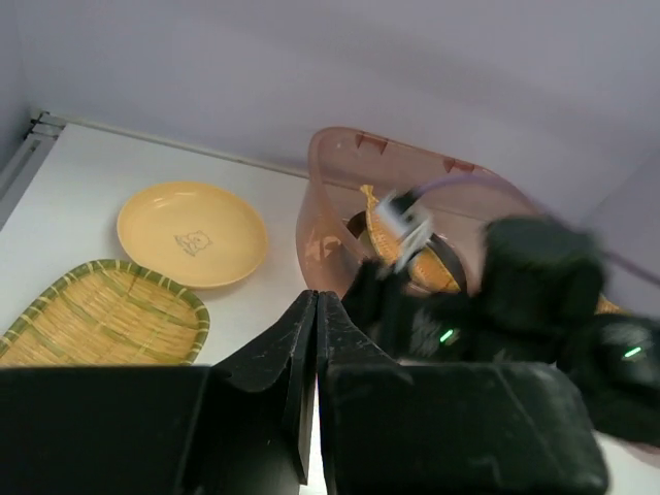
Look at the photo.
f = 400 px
(1) Range to the bin near (x=330, y=217)? Round it.
Solution: Approximately 47 cm.
(2) Between pixel (x=102, y=206) and pixel (x=418, y=76), which is nearer the lens?
Solution: Pixel (x=102, y=206).
(3) Which one is closer up, pixel (x=424, y=42) or pixel (x=189, y=271)?
Solution: Pixel (x=189, y=271).
(4) Tell me the distance from the camera to pixel (x=50, y=337). Round it.
Solution: Approximately 40 cm.
